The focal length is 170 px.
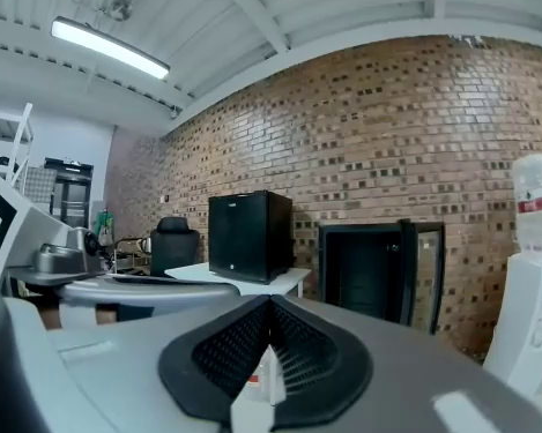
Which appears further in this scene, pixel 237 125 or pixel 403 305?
pixel 237 125

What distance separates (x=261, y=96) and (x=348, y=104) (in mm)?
789

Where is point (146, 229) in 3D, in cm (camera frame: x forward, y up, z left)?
(249.4, -21.6, 203.1)

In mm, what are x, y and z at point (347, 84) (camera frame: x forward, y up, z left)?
(1011, 943, -547)

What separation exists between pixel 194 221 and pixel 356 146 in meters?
1.648

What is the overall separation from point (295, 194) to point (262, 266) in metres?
0.584

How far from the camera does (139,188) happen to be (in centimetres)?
275.5

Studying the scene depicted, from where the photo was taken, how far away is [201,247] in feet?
5.610

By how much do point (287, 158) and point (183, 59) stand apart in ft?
5.690

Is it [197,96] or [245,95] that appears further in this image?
[197,96]

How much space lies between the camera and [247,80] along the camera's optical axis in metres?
1.486

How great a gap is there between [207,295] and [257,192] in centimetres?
78.0

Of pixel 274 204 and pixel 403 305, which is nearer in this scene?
pixel 403 305

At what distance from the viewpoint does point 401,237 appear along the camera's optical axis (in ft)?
1.888

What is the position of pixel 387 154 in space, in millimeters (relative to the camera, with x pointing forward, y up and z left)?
(899, 372, -701)

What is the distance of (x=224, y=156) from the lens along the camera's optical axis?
1.582 m

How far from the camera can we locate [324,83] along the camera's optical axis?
1.099m

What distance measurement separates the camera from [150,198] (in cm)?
242.8

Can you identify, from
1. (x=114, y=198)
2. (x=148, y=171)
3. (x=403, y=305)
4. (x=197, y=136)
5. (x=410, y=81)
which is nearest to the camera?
(x=403, y=305)

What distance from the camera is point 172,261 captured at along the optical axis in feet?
4.850

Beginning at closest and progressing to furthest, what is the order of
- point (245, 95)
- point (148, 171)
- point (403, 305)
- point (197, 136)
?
point (403, 305) → point (245, 95) → point (197, 136) → point (148, 171)

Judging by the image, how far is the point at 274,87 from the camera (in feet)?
4.344

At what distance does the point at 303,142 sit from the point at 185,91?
2.021 meters
